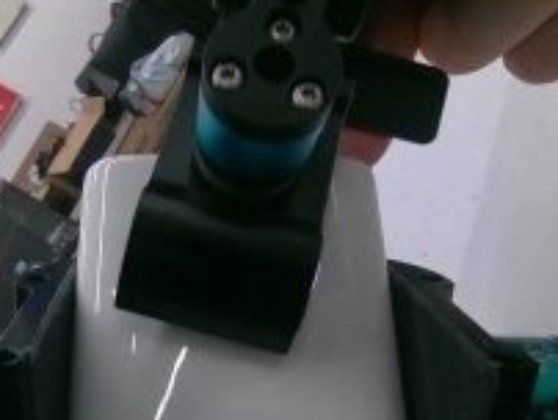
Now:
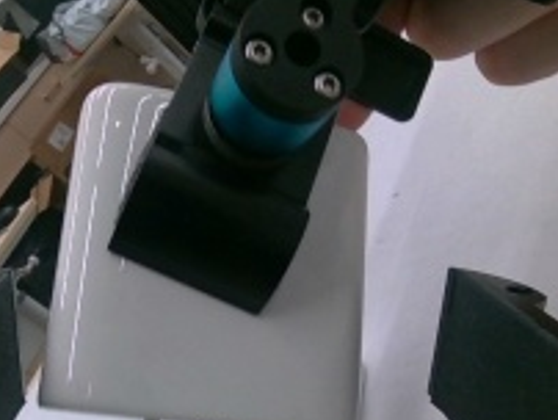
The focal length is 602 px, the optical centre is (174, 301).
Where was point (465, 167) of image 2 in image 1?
[542, 160]
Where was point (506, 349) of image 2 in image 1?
on the gripper
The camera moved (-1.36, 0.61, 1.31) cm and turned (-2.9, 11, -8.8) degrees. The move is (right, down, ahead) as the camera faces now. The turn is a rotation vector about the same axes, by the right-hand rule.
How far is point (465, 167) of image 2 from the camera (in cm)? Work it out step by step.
In image 1: (542, 160)
Lens distortion: small
Without the rotation = (542, 160) rotated by (2.9, -11, 8.8) degrees = (419, 187)
Shift in x = 419 - 465 = -46 px
Pixels from centre = 419 - 174 = 245 px
Depth = (focal length * move right - pixels from centre * move ahead) / shift = (602 * (-1.36) - 245 * 1.31) / (-46) = (-818.72 - 320.95) / (-46) = -1139.67 / (-46) = 24.8 cm
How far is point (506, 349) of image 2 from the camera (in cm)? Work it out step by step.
In image 1: it moves with the camera, so can't triangulate
Depth ≈ 8.8 cm
